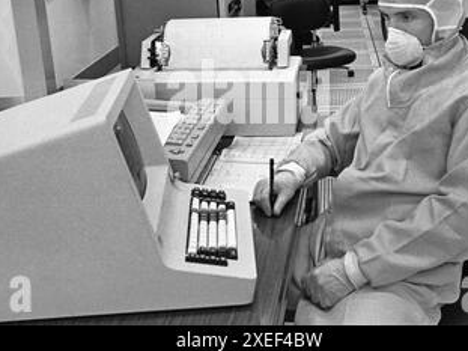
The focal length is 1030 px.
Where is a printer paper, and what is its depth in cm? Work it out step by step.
Position in the image: (217, 42)
Edge pixels: (167, 44), (270, 36)
Size in the image = √((270 - 167)² + (44 - 36)²) = 103 px
Actual size ≈ 37.0 cm
Distance from the camera = focal length × actual size / size in the image = 1030 × 37.0 / 103 = 370.0 cm
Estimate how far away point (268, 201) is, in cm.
290.2
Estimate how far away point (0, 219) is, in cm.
231.0
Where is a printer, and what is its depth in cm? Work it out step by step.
Position in the image: (226, 71)
Edge pixels: (142, 45), (298, 91)
Size in the image = √((298 - 142)² + (91 - 45)²) = 163 px
Actual size ≈ 57.6 cm
Distance from the camera = focal length × actual size / size in the image = 1030 × 57.6 / 163 = 364.0 cm
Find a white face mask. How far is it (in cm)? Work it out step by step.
Position in the image: (404, 48)
Edge pixels: (388, 35), (419, 62)
Size in the image = √((419 - 388)² + (62 - 35)²) = 41 px
Actual size ≈ 11.1 cm
Distance from the camera = focal length × actual size / size in the image = 1030 × 11.1 / 41 = 278.9 cm
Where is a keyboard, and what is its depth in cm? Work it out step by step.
Position in the image: (196, 137)
Edge pixels: (178, 177), (212, 100)
Size in the image = √((212 - 178)² + (177 - 100)²) = 84 px
Actual size ≈ 25.7 cm
Distance from the camera = focal length × actual size / size in the image = 1030 × 25.7 / 84 = 315.1 cm
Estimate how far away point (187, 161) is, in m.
2.942
